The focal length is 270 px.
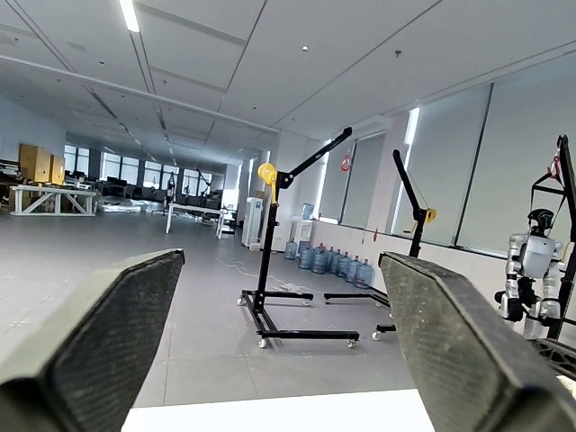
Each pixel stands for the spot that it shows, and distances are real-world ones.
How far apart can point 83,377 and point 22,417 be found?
0.011 meters

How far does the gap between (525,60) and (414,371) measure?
3.208 metres

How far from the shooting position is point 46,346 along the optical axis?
4.8 cm

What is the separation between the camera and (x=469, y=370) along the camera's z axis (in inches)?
2.60

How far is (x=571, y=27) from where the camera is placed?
68.98 inches

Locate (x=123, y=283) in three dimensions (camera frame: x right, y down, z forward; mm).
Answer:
(-39, 11, 65)

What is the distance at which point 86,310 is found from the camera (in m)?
0.056

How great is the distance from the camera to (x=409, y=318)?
0.081 metres

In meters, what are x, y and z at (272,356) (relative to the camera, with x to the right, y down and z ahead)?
(-0.105, 0.821, 1.852)

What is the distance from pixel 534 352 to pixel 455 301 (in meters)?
0.021

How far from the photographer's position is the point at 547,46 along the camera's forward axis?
199.1 centimetres

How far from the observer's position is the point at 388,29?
2251mm

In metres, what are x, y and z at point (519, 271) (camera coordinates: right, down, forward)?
(1.362, 0.209, 1.607)

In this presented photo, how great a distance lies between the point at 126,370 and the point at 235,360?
186.6 cm

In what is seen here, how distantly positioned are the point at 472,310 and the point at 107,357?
3.33 inches

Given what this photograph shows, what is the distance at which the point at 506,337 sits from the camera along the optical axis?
64 mm

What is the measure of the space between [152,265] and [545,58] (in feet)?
10.514

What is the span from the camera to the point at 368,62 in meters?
2.706
